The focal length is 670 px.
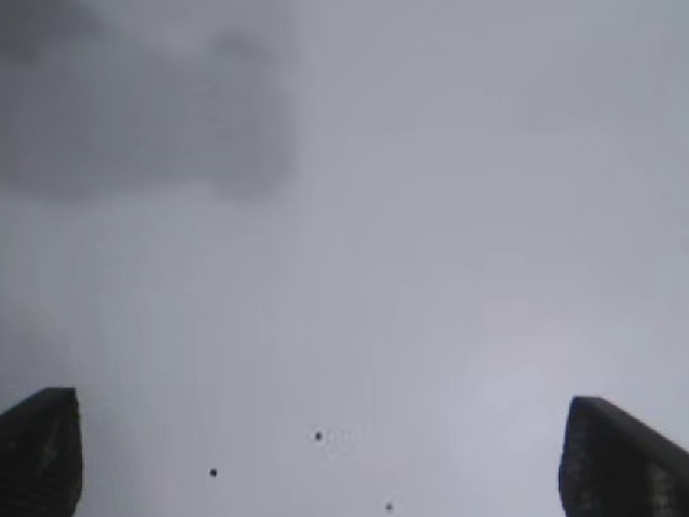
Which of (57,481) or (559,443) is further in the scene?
(559,443)

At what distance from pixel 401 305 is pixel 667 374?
11.7 centimetres

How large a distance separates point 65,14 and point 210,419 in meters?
0.176

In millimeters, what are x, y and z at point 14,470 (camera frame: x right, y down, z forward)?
(-47, 31, 95)

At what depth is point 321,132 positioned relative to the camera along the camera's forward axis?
0.277m

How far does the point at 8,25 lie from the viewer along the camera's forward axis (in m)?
0.267

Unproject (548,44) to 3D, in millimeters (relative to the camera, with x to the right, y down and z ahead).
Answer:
(83, -87, 279)

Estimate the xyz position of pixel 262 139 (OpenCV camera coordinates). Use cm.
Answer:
(-3.4, -4.9, 27.6)

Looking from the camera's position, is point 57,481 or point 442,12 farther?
point 442,12

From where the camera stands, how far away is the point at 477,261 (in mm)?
284

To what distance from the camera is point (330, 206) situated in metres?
0.279

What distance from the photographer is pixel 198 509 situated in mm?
287

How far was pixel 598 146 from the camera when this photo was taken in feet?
0.927

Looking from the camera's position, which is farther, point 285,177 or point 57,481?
point 285,177

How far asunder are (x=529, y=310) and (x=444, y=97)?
0.317ft

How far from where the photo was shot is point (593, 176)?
283mm

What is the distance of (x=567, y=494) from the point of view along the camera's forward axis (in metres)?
0.122

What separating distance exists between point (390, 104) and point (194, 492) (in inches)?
7.26

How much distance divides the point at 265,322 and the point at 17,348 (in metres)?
0.104

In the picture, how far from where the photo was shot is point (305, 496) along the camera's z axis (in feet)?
0.946

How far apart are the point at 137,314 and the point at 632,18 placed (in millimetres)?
237
